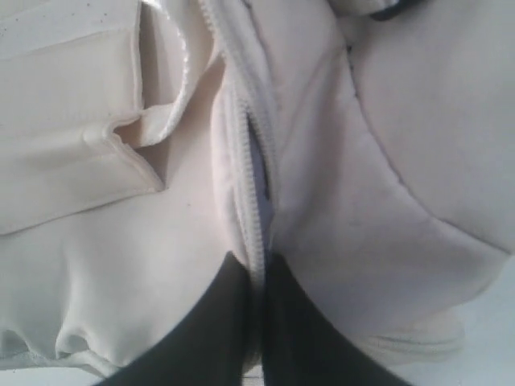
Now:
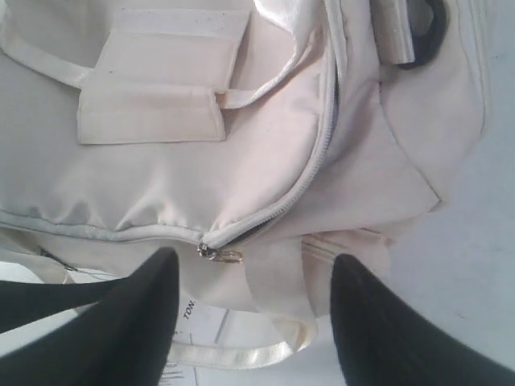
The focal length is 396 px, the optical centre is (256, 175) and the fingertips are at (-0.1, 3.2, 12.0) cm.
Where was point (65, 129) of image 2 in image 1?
out of view
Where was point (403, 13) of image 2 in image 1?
out of view
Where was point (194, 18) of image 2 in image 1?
[69, 9]
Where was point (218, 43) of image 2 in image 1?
[109, 38]
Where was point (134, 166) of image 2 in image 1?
[53, 258]
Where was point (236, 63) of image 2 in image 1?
[142, 64]
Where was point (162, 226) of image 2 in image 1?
[93, 356]
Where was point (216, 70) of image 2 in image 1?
[117, 83]
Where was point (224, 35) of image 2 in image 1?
[114, 24]
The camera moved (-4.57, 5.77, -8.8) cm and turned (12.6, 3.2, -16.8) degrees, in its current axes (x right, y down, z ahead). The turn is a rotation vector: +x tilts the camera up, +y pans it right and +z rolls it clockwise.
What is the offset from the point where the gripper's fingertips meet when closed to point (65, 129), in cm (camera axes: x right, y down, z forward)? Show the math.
Match in image 1: out of view, so can't triangulate
Estimated depth ≈ 31.6 cm
Right of the camera ≈ -15.1 cm
Down from the camera ≈ -3.6 cm
From the fingertips = (right, down, depth) - fingertips = (-15.1, -3.6, 31.6) - (-0.1, 3.2, 12.0) = (-15.0, -6.8, 19.6) cm
Between the fingers? no
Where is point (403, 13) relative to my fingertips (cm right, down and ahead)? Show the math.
Match in image 1: out of view, so can't triangulate
Estimated depth ≈ 21.1 cm
Right of the camera = (x - centre x) * depth / focal length = (403 - 256) * 21.1 / 396 = 7.8 cm
Down from the camera = (y - centre y) * depth / focal length = (13 - 175) * 21.1 / 396 = -8.6 cm
From the fingertips = (right, down, depth) - fingertips = (7.8, -8.6, 21.1) - (-0.1, 3.2, 12.0) = (7.9, -11.8, 9.1) cm
Between the fingers? no
